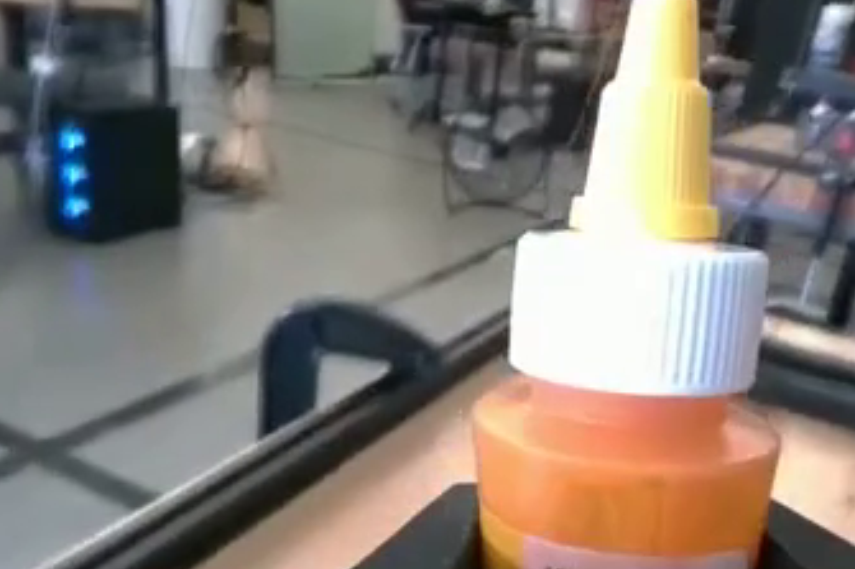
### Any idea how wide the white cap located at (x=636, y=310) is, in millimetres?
about 15mm

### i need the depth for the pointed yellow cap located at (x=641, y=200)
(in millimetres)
about 83mm

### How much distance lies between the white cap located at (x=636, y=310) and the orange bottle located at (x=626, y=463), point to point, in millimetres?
about 15mm

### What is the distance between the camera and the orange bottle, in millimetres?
about 80mm

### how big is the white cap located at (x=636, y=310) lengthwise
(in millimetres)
about 26mm

